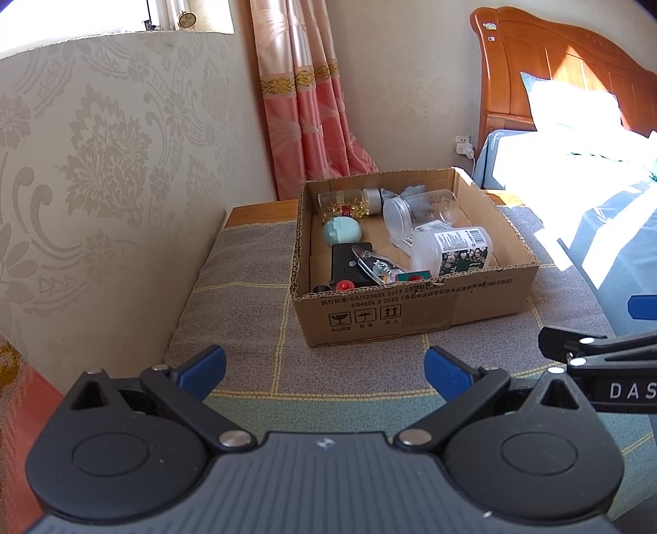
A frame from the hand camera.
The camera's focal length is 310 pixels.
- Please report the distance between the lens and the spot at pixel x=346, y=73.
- 1.164 meters
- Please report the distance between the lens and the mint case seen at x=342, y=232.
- 0.396 meters
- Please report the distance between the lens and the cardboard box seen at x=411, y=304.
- 0.275 meters
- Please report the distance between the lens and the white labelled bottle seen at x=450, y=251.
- 0.288 meters
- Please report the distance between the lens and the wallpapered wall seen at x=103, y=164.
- 0.229 meters
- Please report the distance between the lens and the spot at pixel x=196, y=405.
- 0.072 meters
